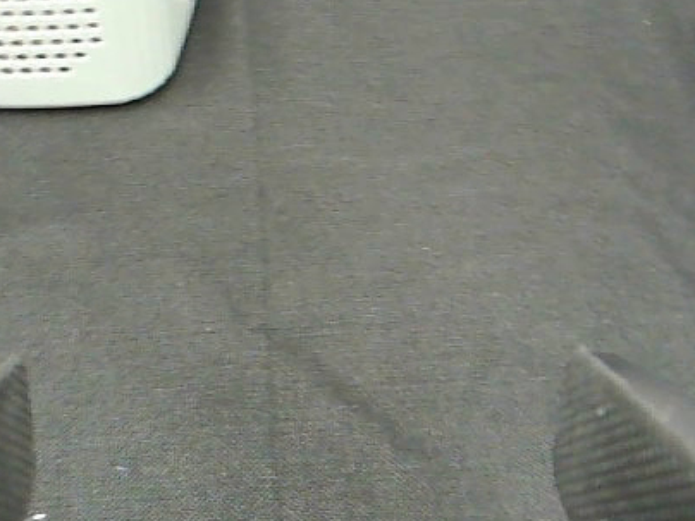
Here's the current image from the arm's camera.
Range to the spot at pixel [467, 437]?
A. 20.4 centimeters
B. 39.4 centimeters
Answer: B. 39.4 centimeters
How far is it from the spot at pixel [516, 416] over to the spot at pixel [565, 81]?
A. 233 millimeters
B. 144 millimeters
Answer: A. 233 millimeters
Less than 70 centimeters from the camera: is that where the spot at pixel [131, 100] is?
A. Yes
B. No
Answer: A. Yes
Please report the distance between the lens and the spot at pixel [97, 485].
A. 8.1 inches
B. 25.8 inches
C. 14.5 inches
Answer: C. 14.5 inches
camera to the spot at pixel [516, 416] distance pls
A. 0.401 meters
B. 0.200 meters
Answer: A. 0.401 meters
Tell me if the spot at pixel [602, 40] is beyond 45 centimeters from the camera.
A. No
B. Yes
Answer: B. Yes
